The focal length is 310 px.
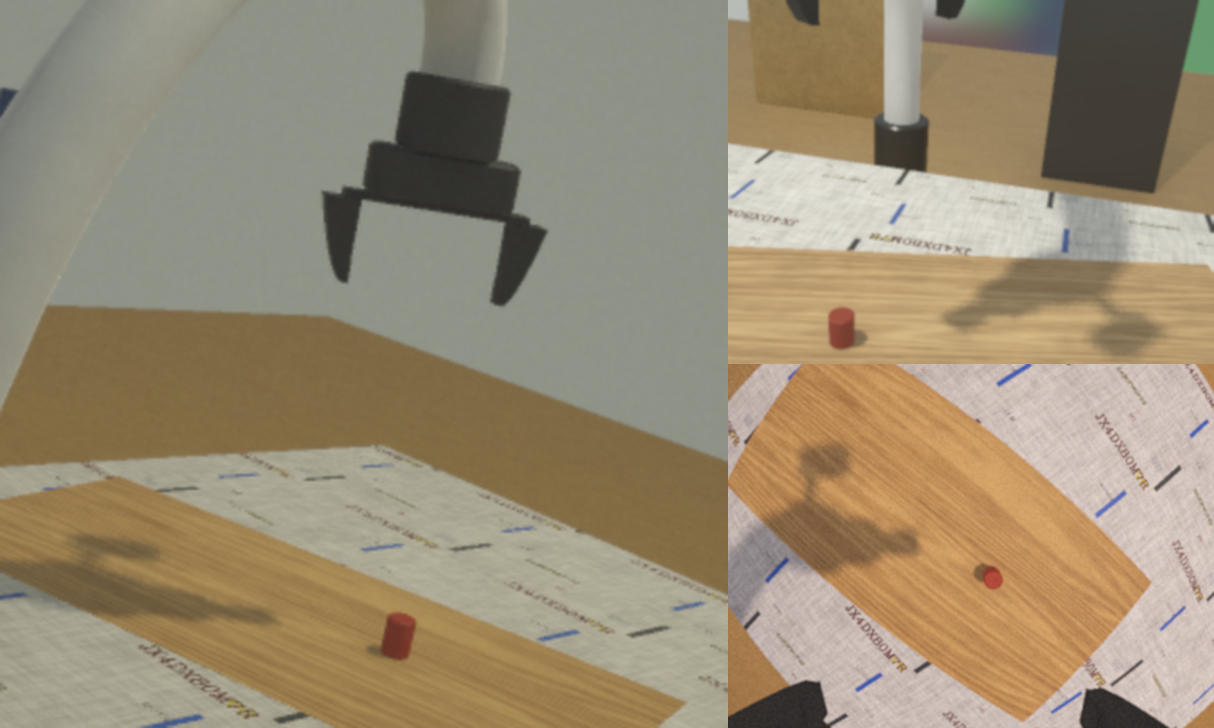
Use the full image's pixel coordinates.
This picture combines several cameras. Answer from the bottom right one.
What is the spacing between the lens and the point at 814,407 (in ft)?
1.141

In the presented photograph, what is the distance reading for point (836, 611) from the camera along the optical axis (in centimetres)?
38.2

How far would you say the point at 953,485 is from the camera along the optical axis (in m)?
0.364

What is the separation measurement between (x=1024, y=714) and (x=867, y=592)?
0.931 feet

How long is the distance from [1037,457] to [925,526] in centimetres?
15.7

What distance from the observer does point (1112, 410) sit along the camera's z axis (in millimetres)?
354

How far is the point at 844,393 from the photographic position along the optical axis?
0.346 metres

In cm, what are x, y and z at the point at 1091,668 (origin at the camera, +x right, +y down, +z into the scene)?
(17.3, 17.2, 39.8)

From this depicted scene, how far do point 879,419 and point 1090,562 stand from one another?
1.050 ft

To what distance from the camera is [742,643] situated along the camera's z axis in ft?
3.898

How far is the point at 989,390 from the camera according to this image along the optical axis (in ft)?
1.150

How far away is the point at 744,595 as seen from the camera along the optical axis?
1.241 feet

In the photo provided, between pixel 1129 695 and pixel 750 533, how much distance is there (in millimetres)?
619

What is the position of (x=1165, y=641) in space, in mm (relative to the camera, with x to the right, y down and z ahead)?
(296, 143, 396)
